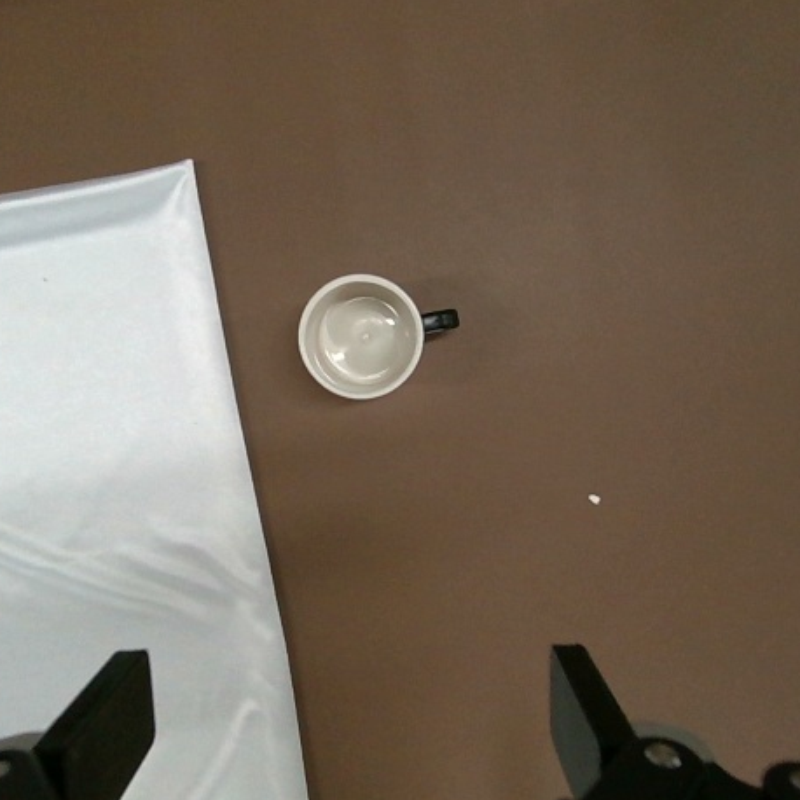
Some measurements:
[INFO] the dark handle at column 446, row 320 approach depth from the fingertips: 39 cm.
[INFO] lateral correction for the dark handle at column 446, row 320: Right.
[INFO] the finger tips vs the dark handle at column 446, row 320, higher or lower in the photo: Lower.
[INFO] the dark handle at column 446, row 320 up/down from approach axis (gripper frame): Up 9 cm.
